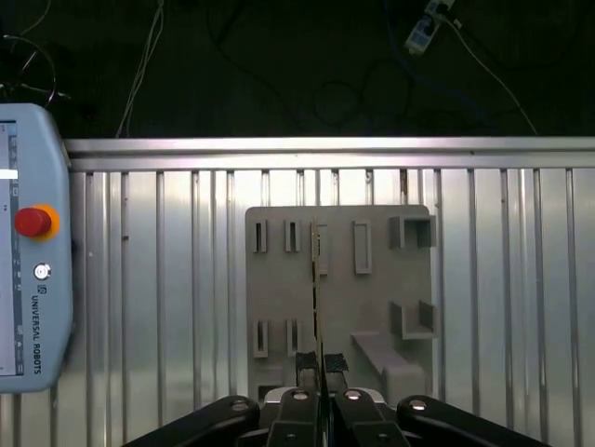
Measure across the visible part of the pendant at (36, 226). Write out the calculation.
Physical span ~ 29.4 cm
Edges: (36, 105), (36, 391)
Span in the image = 391 - 105 = 286 px
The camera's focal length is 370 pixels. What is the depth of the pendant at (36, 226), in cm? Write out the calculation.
Depth = focal length * physical span / span in the image = 370 * 29.4 / 286 = 38.0 cm
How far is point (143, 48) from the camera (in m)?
1.260
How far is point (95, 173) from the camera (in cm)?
41.4
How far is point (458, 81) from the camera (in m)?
1.288
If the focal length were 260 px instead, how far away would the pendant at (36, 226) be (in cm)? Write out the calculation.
Depth = focal length * physical span / span in the image = 260 * 29.4 / 286 = 26.7 cm
